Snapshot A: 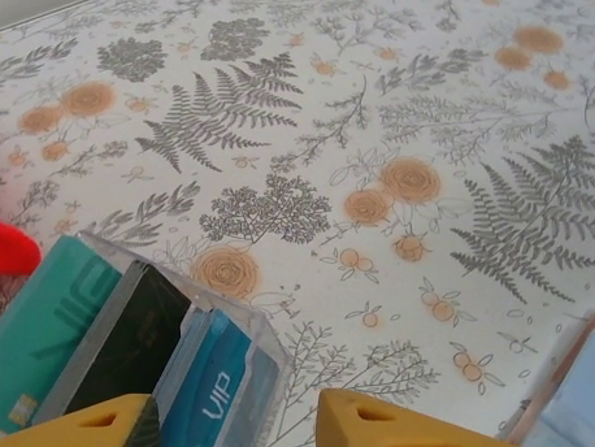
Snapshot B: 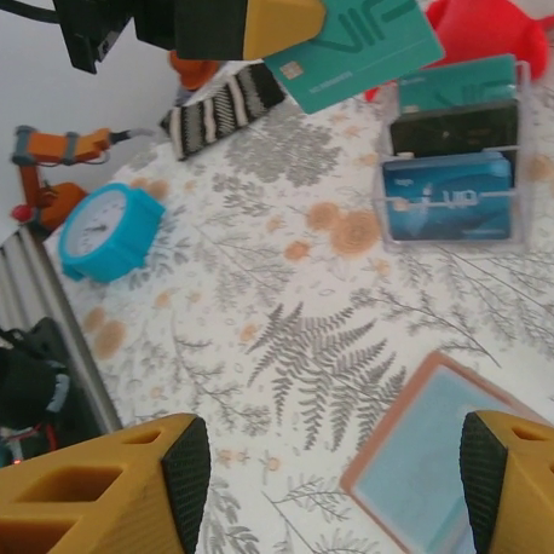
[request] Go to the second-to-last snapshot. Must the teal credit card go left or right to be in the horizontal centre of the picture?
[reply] right
